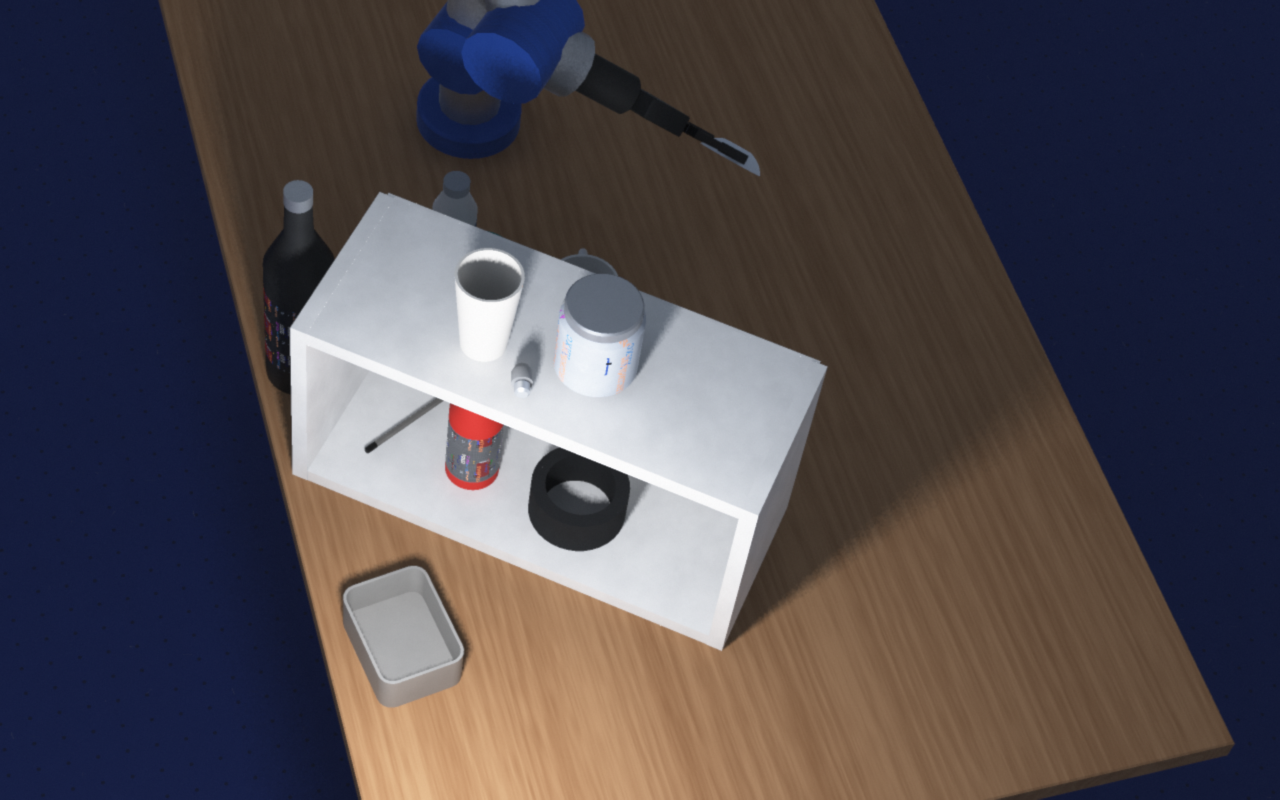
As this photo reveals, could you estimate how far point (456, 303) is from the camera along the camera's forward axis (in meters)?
2.399

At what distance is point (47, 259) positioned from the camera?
3.778 meters

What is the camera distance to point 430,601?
246.3 cm

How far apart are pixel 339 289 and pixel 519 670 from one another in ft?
1.428

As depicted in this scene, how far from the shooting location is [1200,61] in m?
4.335

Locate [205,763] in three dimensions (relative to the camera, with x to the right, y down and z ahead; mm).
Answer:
(-604, 505, 3289)

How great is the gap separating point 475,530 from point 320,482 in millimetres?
179

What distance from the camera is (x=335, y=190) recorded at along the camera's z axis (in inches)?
110.58

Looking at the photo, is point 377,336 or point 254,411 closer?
point 377,336

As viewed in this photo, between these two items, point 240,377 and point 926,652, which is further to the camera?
point 240,377

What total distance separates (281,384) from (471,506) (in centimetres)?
26.3

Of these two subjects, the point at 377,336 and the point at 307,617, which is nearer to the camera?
the point at 377,336

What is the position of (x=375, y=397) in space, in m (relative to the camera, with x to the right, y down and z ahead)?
(-0.293, -0.003, 2.616)

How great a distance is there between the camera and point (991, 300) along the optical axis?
2.819 meters

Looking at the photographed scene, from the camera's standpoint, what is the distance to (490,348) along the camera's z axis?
92.13 inches

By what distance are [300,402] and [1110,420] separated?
1.762 m

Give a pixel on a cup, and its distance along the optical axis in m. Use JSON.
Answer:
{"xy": [487, 301], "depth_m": 2.268}

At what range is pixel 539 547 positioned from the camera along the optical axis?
252.3cm
